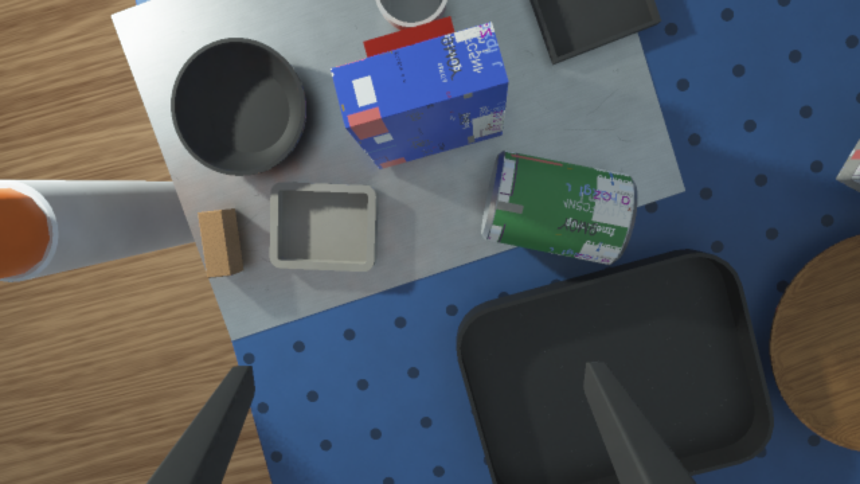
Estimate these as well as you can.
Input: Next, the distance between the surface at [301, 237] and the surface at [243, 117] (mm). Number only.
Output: 115
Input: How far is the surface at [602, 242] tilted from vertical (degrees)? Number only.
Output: 58
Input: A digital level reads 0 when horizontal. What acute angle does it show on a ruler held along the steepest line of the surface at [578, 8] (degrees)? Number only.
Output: 0
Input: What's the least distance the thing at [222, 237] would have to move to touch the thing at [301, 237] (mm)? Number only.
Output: 30
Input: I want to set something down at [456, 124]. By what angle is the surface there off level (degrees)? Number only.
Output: 80
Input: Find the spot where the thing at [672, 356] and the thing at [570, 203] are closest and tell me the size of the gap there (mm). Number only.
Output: 12
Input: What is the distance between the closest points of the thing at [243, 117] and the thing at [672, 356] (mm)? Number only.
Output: 204
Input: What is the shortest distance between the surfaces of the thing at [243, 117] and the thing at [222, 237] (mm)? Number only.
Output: 30
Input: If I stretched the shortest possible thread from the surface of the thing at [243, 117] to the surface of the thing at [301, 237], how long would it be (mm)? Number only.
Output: 14
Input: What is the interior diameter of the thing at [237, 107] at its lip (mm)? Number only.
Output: 106
